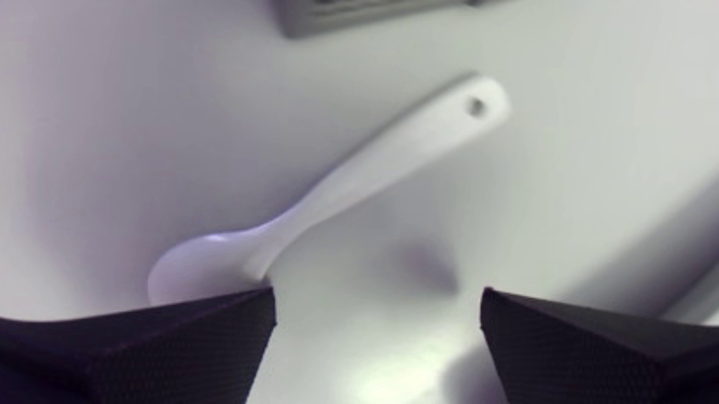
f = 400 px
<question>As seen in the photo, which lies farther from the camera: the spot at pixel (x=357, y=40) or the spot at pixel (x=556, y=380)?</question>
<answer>the spot at pixel (x=357, y=40)</answer>
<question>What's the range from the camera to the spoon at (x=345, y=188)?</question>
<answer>about 11.9 cm</answer>
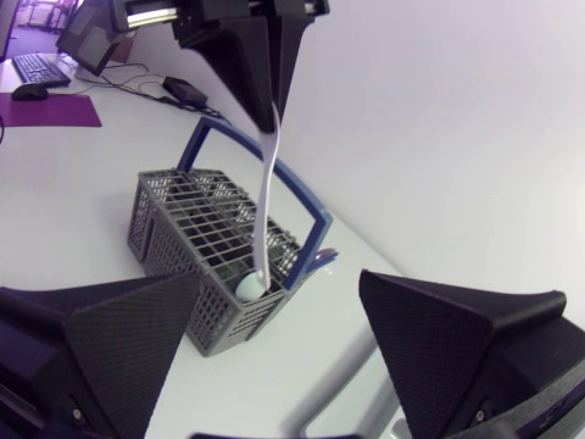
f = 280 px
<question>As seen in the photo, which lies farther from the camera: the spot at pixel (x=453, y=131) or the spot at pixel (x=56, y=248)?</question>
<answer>the spot at pixel (x=453, y=131)</answer>
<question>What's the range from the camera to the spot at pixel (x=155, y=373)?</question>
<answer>about 6.5 cm</answer>
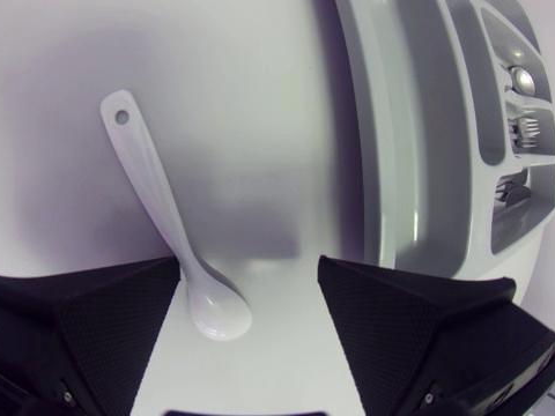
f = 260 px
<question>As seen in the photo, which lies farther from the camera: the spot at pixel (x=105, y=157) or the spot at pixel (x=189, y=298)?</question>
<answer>the spot at pixel (x=189, y=298)</answer>
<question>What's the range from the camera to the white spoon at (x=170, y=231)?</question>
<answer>about 10.8 cm</answer>
